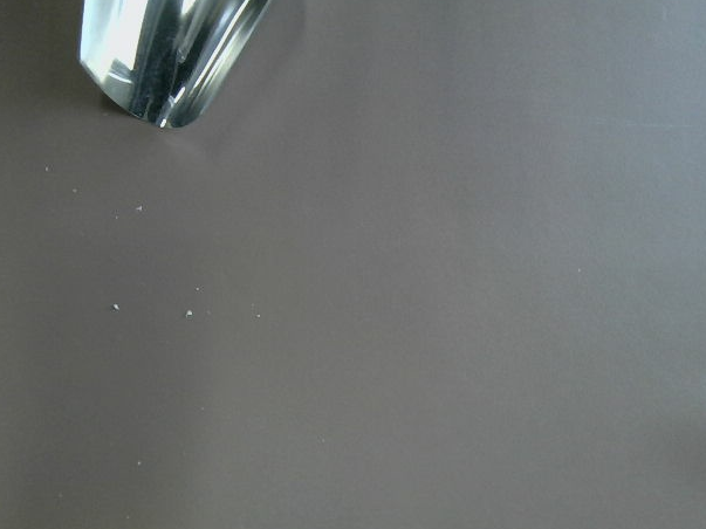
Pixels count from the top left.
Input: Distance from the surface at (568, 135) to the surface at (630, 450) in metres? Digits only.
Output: 0.185
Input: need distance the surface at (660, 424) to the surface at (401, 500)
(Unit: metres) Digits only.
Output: 0.157
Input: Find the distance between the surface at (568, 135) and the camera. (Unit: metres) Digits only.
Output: 0.309
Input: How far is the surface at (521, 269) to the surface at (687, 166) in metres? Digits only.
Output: 0.114
